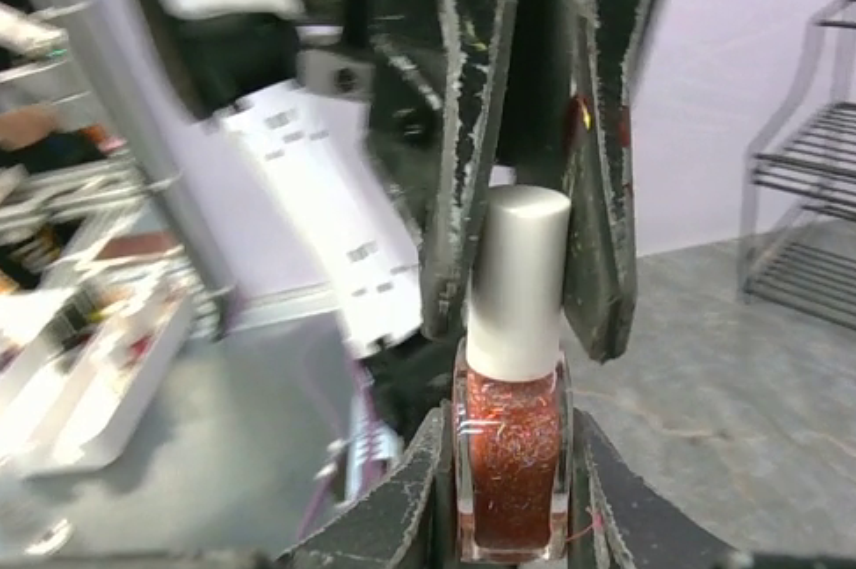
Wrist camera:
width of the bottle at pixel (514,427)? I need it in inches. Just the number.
0.8
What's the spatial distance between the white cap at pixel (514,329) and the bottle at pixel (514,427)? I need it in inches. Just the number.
0.6
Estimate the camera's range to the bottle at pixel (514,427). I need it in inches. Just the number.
4.4
